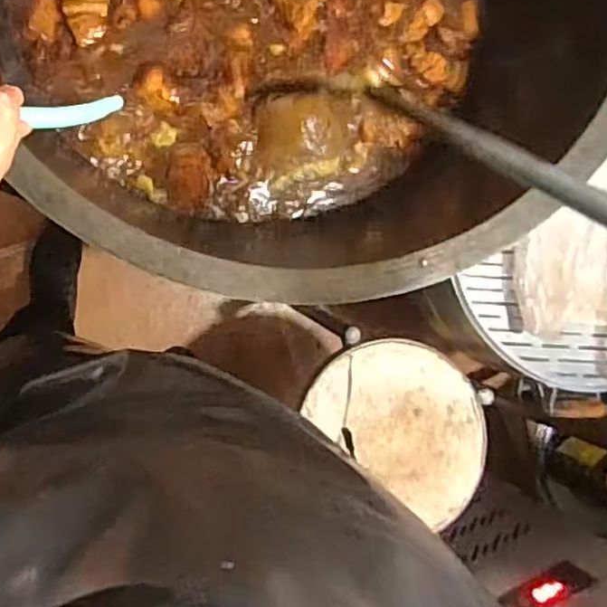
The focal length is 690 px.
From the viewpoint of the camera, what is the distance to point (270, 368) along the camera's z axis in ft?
4.88

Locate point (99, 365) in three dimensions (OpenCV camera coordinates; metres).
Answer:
(-0.138, 0.039, 0.460)

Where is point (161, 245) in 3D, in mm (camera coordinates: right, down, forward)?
(-127, -53, 599)

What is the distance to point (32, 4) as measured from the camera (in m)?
0.76

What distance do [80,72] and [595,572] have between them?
0.91 metres

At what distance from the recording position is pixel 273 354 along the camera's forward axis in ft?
4.91

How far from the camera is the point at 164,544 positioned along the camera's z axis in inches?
9.68

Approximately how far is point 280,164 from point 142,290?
0.56 metres

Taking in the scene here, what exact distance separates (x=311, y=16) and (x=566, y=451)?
2.985ft

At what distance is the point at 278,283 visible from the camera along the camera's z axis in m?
0.65

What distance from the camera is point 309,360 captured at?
149.9 centimetres

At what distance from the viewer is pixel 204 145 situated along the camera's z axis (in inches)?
32.61

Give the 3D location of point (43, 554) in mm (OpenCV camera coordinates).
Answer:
(-86, 80, 234)

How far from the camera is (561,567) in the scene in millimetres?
1060

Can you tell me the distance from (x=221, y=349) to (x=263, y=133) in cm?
70.3

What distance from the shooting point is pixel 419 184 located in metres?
0.95
